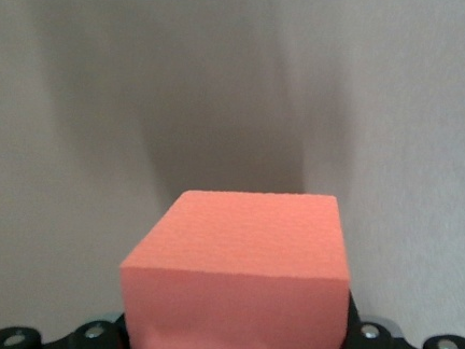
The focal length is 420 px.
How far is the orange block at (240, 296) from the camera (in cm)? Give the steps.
Actual size ~ 5.6 cm
Endpoints: (123, 296), (347, 296)
Size in pixels = 347 - 123 = 224 px
Distance = focal length * actual size / size in pixels = 420 * 5.6 / 224 = 10.5 cm
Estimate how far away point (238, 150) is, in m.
0.20
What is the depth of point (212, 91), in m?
0.20
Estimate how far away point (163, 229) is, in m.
0.12
